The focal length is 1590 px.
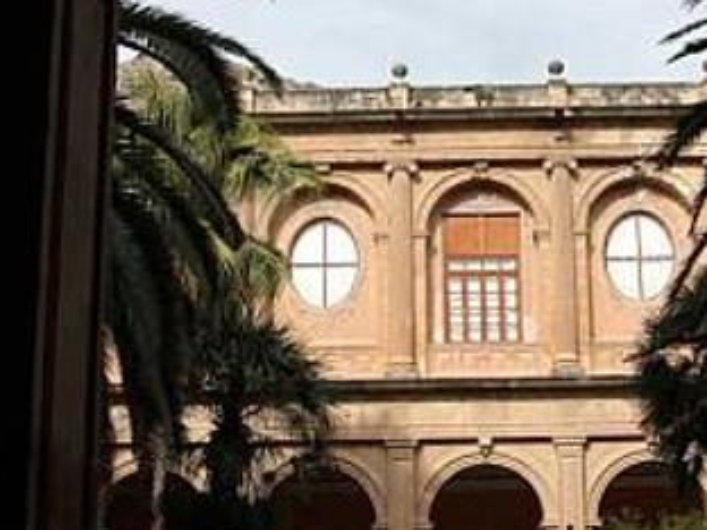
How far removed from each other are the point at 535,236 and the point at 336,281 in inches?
154

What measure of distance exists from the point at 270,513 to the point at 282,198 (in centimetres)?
1099

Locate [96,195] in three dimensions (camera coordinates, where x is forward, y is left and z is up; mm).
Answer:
(4943, 783, 213)

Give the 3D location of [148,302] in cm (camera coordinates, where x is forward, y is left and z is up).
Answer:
(1098, 139, -25)

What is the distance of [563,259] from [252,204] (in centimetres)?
591

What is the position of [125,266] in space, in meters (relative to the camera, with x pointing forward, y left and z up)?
(10.83, 1.52, -0.01)

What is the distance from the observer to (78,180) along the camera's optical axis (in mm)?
4720

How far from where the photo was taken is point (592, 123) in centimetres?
3040

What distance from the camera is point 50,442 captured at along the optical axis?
13.9 feet

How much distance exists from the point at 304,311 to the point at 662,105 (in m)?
7.93

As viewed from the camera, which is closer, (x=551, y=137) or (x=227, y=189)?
(x=227, y=189)

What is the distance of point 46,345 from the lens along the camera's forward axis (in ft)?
13.8

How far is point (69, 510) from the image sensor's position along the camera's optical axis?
4.45 metres

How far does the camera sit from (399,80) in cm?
3098

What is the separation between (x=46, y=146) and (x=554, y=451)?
25.2m

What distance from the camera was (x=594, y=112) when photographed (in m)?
30.4

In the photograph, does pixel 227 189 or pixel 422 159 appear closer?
pixel 227 189

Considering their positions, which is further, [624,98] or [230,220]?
[624,98]

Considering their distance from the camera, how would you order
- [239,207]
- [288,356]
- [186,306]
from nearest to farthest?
[186,306]
[288,356]
[239,207]

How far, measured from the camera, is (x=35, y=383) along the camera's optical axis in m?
4.07

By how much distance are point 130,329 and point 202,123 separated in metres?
9.49

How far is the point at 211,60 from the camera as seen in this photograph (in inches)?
453

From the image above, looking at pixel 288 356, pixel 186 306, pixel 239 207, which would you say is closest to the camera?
pixel 186 306
